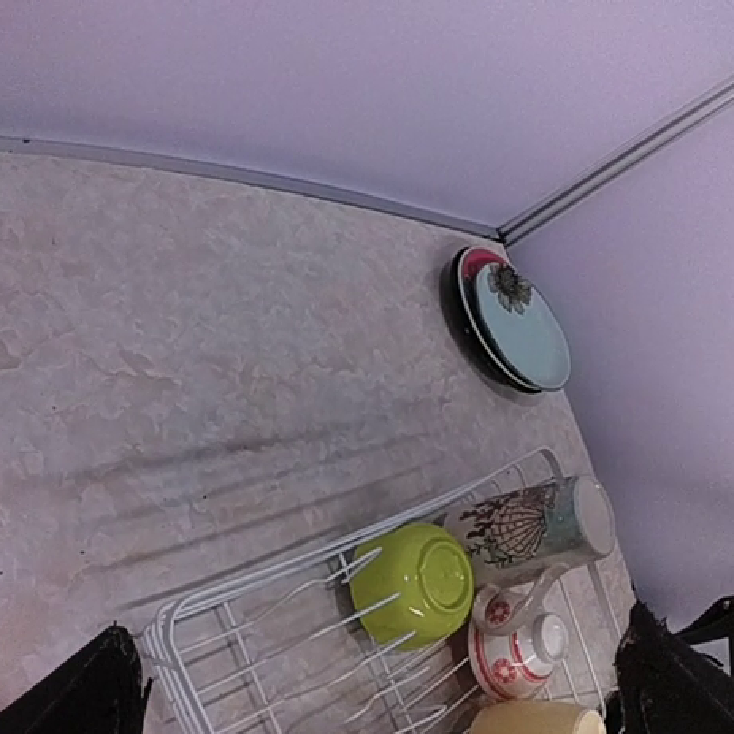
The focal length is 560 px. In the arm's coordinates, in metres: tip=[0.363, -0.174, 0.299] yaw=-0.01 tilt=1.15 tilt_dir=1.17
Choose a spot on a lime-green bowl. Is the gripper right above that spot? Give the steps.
Lime-green bowl: at (420, 563)
Spot straight below the gripper: (74, 658)
Gap right in the image ≈ 0.228 m
Gap up in the image ≈ 0.089 m
Image right, in the arm's axes = (cos(yaw), sin(yaw)) = (cos(-0.01), sin(-0.01)) = (1.000, -0.010)
Image up, in the arm's axes = (-sin(yaw), cos(yaw)) = (0.010, 1.000)
Move = gap right × image right + gap up × image up = 0.228 × (1.000, -0.010) + 0.089 × (0.010, 1.000) = (0.229, 0.087) m
Goal = tip + move = (0.363, -0.174) + (0.229, 0.087) = (0.592, -0.087) m
Length of the move = √(0.229² + 0.087²) = 0.245 m
Lined up (within 0.02 m)? 0.245 ≥ 0.02, so no
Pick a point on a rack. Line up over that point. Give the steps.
Rack: at (268, 669)
Spot straight below the gripper: (74, 658)
Gap right in the image ≈ 0.142 m
Gap up in the image ≈ 0.008 m
Image right, in the arm's axes = (cos(yaw), sin(yaw)) = (cos(-0.01), sin(-0.01)) = (1.000, -0.010)
Image up, in the arm's axes = (-sin(yaw), cos(yaw)) = (0.010, 1.000)
Move = gap right × image right + gap up × image up = 0.142 × (1.000, -0.010) + 0.008 × (0.010, 1.000) = (0.142, 0.007) m
Goal = tip + move = (0.363, -0.174) + (0.142, 0.007) = (0.505, -0.167) m
Length of the move = √(0.142² + 0.007²) = 0.142 m
Lined up to begin with (within 0.02 m)? 0.142 ≥ 0.02, so no
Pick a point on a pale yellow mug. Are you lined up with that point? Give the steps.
Pale yellow mug: at (516, 730)
Spot straight below the gripper: (74, 658)
Gap right in the image ≈ 0.318 m
Gap up in the image ≈ -0.047 m
Image right, in the arm's axes = (cos(yaw), sin(yaw)) = (cos(-0.01), sin(-0.01)) = (1.000, -0.010)
Image up, in the arm's axes = (-sin(yaw), cos(yaw)) = (0.010, 1.000)
Move = gap right × image right + gap up × image up = 0.318 × (1.000, -0.010) + (-0.047) × (0.010, 1.000) = (0.318, -0.050) m
Goal = tip + move = (0.363, -0.174) + (0.318, -0.050) = (0.681, -0.224) m
Length of the move = √(0.318² + (-0.050)²) = 0.322 m
Lined up (within 0.02 m)? 0.322 ≥ 0.02, so no
